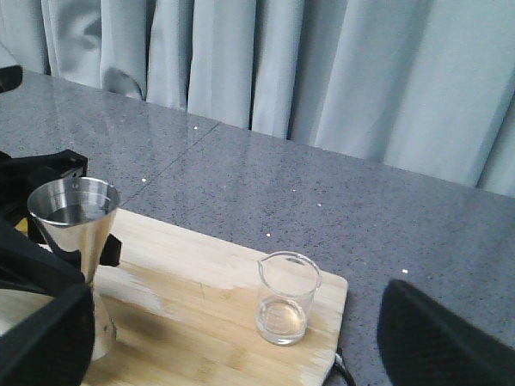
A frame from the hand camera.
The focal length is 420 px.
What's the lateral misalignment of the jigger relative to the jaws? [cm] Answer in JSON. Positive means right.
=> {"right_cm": -9.6}
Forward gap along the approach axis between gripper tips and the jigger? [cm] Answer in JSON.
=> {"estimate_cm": 12.5}
